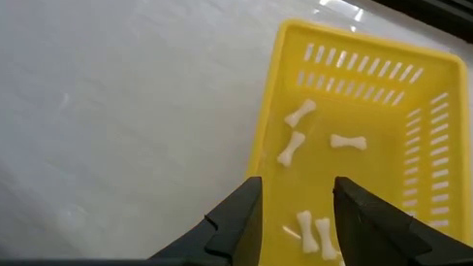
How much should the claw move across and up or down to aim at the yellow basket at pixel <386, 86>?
right by 64 millimeters and up by 15 millimeters

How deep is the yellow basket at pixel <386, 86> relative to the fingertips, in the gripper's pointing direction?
approximately 115 millimeters

